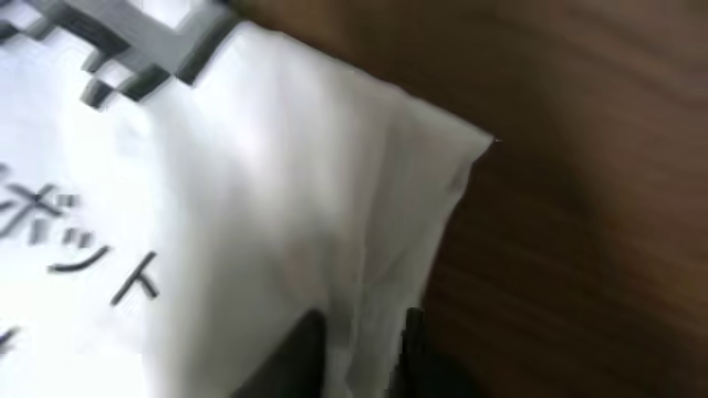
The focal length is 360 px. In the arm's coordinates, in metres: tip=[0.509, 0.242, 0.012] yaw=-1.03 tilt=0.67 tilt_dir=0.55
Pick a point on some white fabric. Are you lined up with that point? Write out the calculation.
White fabric: at (279, 175)
Spot straight below the gripper: (352, 320)
Offset right in the picture ≈ -0.026 m
Offset up in the picture ≈ 0.047 m
Picture right, in the arm's axes = (cos(yaw), sin(yaw)) = (cos(-1.03), sin(-1.03)) = (0.515, -0.857)
Picture up, in the arm's axes = (-sin(yaw), cos(yaw)) = (0.857, 0.515)
Move = offset right * picture right + offset up * picture up = -0.026 * (0.515, -0.857) + 0.047 * (0.857, 0.515) = (0.027, 0.046) m
Target = tip + move = (0.509, 0.242) + (0.027, 0.046) = (0.536, 0.288) m
Distance to move = sqrt(0.027^2 + 0.046^2) = 0.053 m
Lined up (within 0.02 m)? 0.053 >= 0.02, so no
